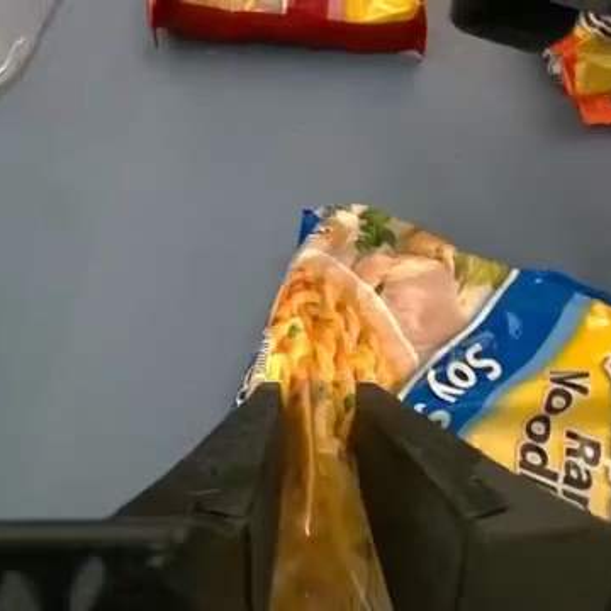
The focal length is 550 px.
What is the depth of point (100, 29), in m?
0.202
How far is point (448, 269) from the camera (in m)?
0.131
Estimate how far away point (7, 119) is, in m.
0.175
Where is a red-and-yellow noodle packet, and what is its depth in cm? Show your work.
Pixel: (364, 26)
Opposite edges: (151, 26), (425, 26)
Apparent size = 425 - 151 = 274 px
True size ≈ 10.1 cm
Depth = focal length * true size / apparent size = 550 * 10.1 / 274 = 20.3 cm
